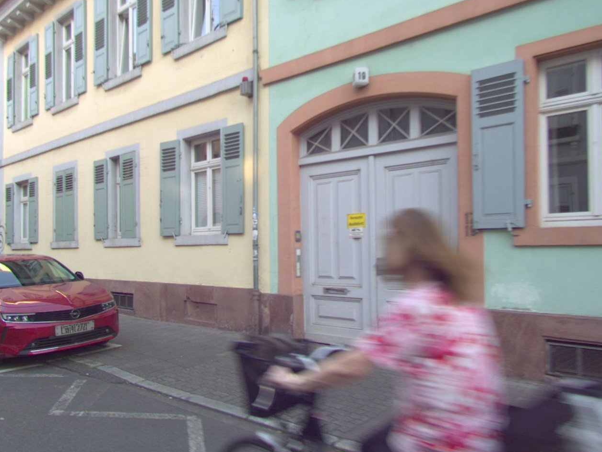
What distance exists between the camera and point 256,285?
7.44 m

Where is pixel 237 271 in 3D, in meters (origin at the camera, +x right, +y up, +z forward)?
(-1.06, -0.72, 7.83)

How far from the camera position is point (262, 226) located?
24.7 feet

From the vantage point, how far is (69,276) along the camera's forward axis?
7641mm

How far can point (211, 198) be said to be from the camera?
862cm

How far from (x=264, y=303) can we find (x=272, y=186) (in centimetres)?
179

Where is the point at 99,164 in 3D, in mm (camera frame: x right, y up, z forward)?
(-4587, 1338, 10583)

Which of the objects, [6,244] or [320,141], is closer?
[320,141]

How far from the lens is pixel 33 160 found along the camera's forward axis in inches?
511

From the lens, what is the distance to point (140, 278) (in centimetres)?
960

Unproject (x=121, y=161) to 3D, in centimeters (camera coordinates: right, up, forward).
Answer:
(-389, 136, 1010)

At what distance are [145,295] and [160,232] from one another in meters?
1.35

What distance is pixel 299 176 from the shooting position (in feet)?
24.1

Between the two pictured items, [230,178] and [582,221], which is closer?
[582,221]

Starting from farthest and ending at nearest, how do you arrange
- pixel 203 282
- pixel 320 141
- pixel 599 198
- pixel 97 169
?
pixel 97 169, pixel 203 282, pixel 320 141, pixel 599 198

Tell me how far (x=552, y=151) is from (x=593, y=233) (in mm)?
943

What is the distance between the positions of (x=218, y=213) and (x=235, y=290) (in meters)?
1.53

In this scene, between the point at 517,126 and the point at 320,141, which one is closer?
the point at 517,126

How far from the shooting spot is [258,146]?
25.0ft

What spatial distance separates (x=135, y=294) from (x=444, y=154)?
6684 millimetres

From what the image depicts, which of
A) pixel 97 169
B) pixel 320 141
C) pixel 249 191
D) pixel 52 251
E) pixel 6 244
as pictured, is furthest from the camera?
pixel 6 244

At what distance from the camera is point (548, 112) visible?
5.32 m

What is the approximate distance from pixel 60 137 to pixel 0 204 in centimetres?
440
